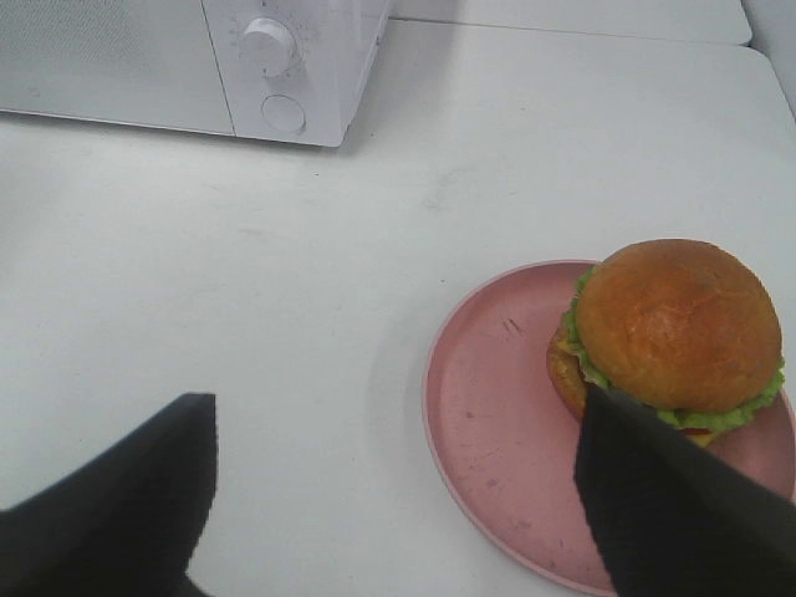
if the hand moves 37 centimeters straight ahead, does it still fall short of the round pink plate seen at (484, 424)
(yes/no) no
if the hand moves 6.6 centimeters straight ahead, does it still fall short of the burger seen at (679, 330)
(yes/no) yes
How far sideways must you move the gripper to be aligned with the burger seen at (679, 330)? 13.4 centimeters to the right
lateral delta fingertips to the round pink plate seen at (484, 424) 5.5 centimeters to the right
